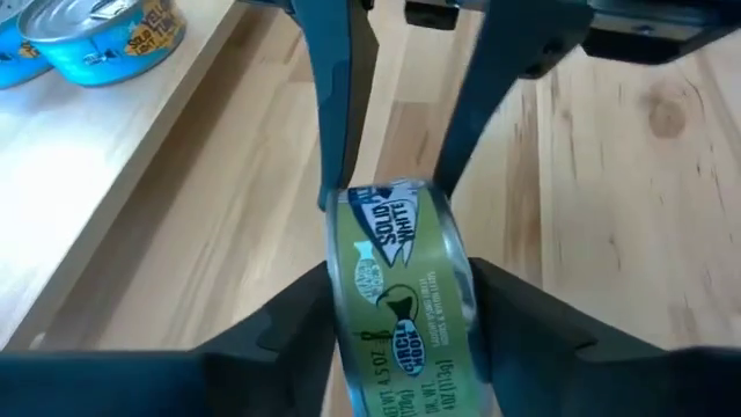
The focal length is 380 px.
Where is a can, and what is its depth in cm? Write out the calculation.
Position in the image: (415, 365)
Edge pixels: (336, 316), (474, 292)
Apparent span = sqrt((474 - 336)**2 + (316 - 292)**2) = 140 px
True span ~ 3.3 cm
Distance from the camera = focal length * true span / apparent span = 380 * 3.3 / 140 = 9.0 cm
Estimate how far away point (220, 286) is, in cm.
19.3
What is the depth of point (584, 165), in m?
0.195
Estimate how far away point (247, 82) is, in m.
0.279
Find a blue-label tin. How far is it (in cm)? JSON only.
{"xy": [24, 64], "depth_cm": 23.8}
